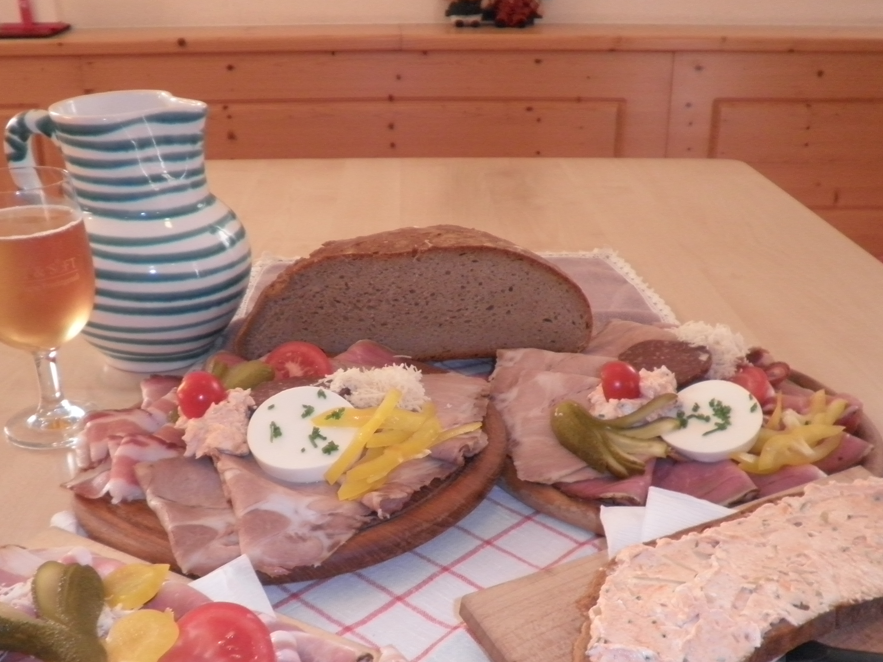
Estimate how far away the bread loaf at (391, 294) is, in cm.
87.3
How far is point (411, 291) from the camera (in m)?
0.821
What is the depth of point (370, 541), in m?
0.658
